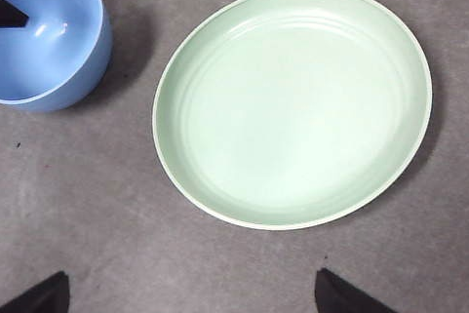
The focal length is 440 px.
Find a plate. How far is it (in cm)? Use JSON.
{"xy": [292, 103], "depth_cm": 34.2}
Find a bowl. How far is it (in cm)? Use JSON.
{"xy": [43, 39], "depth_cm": 43.5}
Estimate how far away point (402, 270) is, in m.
0.283
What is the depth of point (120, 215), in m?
0.362
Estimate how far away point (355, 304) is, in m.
0.098
